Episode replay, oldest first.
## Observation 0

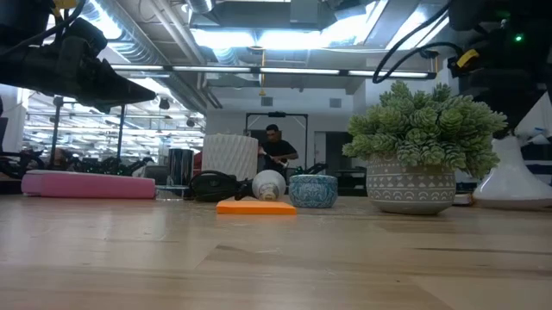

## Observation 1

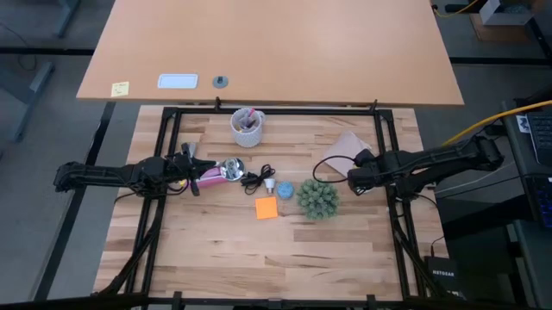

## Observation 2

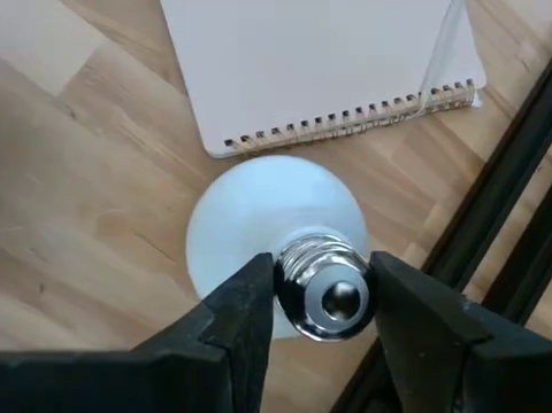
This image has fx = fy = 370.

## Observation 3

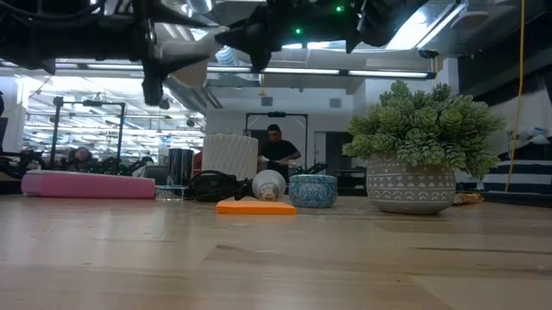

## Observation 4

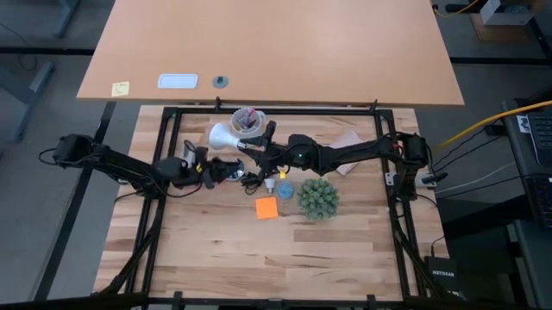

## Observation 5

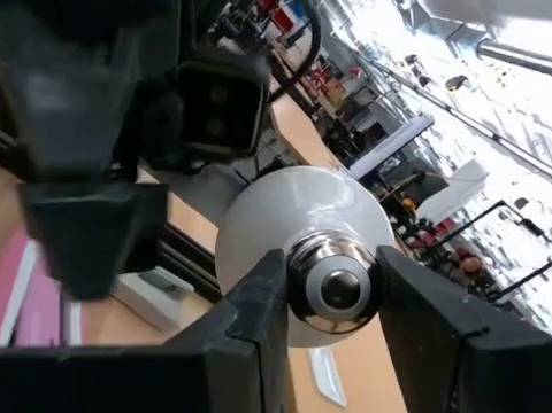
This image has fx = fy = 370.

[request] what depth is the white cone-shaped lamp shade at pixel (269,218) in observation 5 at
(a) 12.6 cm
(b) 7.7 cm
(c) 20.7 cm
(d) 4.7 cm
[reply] (a)
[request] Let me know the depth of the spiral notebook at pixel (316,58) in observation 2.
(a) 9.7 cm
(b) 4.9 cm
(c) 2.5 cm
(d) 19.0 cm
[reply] (d)
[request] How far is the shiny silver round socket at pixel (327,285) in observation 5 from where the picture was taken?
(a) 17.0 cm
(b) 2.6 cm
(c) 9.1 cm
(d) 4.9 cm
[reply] (c)
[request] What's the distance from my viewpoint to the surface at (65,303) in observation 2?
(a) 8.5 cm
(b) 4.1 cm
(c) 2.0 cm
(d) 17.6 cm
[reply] (d)
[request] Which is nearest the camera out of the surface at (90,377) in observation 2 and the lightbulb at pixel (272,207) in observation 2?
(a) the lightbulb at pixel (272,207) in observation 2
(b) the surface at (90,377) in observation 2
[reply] (b)
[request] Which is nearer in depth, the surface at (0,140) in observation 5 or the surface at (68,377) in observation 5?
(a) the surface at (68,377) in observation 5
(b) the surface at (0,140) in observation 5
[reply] (a)
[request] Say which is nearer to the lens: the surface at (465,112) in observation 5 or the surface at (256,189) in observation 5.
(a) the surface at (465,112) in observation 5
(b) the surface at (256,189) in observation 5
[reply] (b)
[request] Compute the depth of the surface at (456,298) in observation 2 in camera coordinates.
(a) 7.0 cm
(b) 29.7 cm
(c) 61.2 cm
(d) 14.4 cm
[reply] (a)
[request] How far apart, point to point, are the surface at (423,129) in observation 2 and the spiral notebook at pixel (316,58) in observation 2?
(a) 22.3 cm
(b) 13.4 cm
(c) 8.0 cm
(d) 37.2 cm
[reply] (c)
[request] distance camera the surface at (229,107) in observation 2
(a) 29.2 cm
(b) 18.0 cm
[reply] (b)
